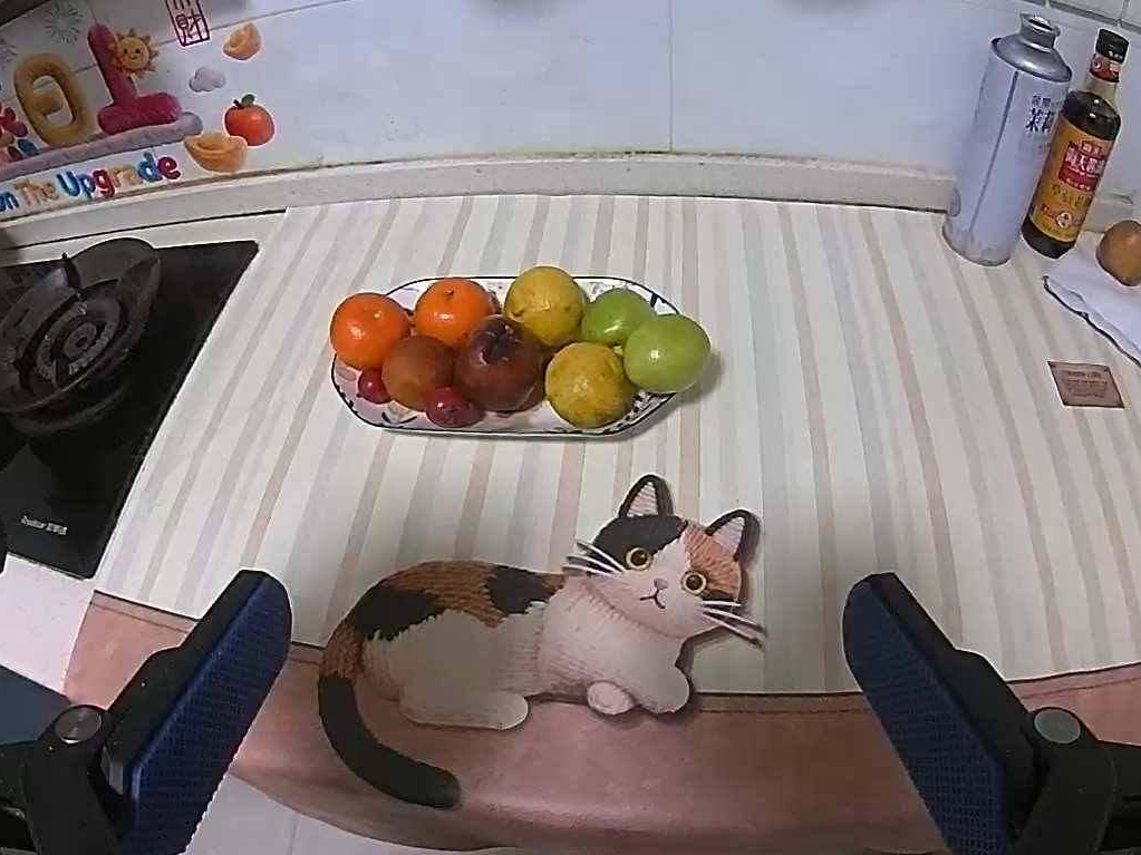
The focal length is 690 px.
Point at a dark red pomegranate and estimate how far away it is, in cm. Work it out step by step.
Position in the image: (502, 361)
Edge pixels: (478, 406), (528, 331)
Size in the image = √((528 - 478)² + (406 - 331)²) = 90 px
Physical size ≈ 6.1 cm
Distance from the camera = focal length × physical size / size in the image = 690 × 6.1 / 90 = 46.8 cm
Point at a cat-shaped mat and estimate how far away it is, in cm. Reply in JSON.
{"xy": [547, 617], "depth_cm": 41.2}
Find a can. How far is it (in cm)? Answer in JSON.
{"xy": [1007, 138], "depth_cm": 47.9}
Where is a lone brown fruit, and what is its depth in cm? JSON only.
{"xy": [1124, 250], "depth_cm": 52.6}
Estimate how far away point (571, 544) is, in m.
0.444
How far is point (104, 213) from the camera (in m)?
0.743
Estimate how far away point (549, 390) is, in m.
0.469
